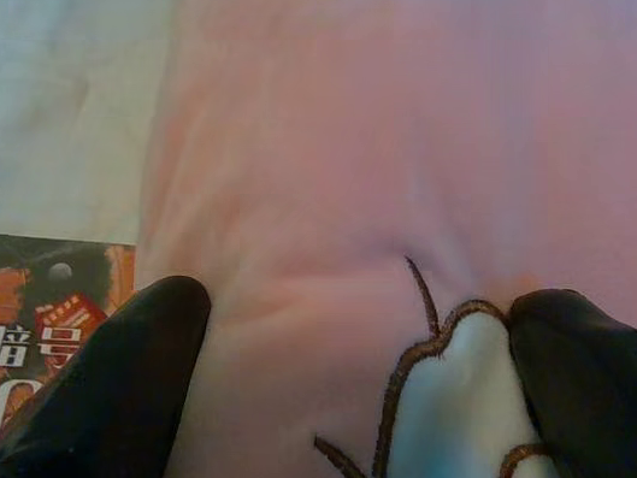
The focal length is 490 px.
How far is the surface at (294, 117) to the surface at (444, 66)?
3.6 centimetres
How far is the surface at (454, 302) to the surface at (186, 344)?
4.9 centimetres
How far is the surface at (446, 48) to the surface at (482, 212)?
4.0 centimetres
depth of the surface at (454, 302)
9.2 centimetres
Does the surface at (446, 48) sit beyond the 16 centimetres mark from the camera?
no
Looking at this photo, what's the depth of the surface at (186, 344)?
8.1 centimetres
